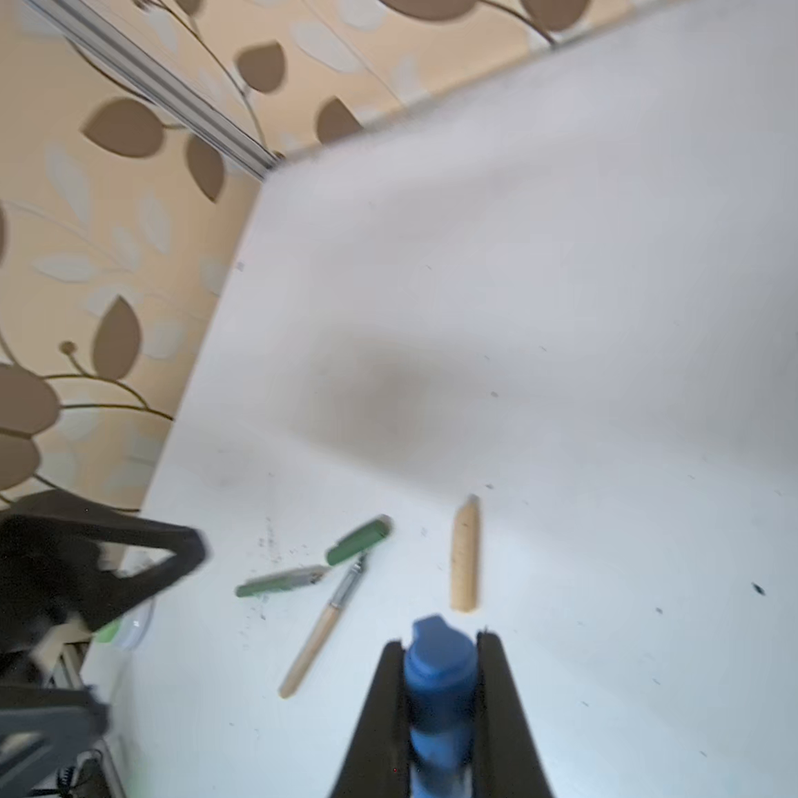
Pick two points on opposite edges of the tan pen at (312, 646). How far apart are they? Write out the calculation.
Actual size ≈ 12.3 cm
Endpoints: (283, 698), (365, 554)
Size in the image = sqrt((365 - 283)^2 + (698 - 554)^2) = 166 px
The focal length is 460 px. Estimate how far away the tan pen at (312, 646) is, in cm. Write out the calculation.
Distance from the camera = focal length * actual size / size in the image = 460 * 12.3 / 166 = 34.1 cm
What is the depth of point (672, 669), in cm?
20.7
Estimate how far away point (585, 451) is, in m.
0.261
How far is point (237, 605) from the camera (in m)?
0.430
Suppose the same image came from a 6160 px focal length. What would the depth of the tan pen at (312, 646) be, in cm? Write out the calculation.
Distance from the camera = focal length * actual size / size in the image = 6160 * 12.3 / 166 = 456.4 cm
